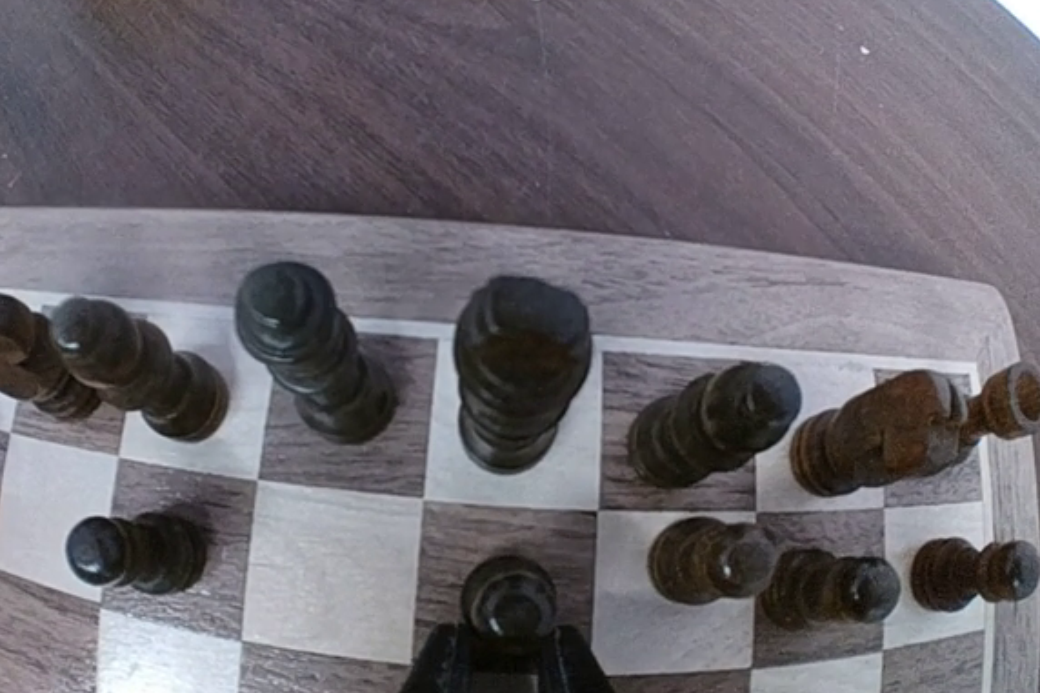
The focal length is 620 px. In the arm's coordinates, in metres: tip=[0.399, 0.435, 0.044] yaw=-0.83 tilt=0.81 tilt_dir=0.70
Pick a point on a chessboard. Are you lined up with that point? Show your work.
Chessboard: at (344, 552)
Going straight down, the gripper lands at: (505, 655)
Error right in the picture: about -0.028 m
Error up in the picture: about 0.017 m
Picture right, in the arm's axes = (cos(yaw), sin(yaw)) = (cos(-0.83), sin(-0.83)) = (0.675, -0.738)
Picture up, in the arm's axes = (-sin(yaw), cos(yaw)) = (0.738, 0.675)
Move = error right * picture right + error up * picture up = -0.028 * (0.675, -0.738) + 0.017 * (0.738, 0.675) = (-0.006, 0.032) m
Target = tip + move = (0.399, 0.435) + (-0.006, 0.032) = (0.393, 0.467) m
Distance to move = sqrt((-0.006)^2 + 0.032^2) = 0.033 m
Lined up (within 0.02 m)? 0.033 >= 0.02, so no
